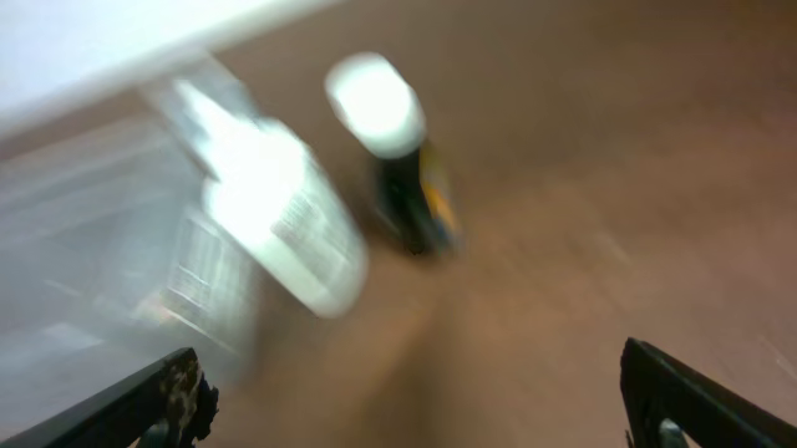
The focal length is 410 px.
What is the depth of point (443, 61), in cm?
36.5
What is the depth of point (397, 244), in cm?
26.0
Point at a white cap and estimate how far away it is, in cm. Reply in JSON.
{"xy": [369, 92], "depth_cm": 17.1}
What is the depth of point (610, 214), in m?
0.229
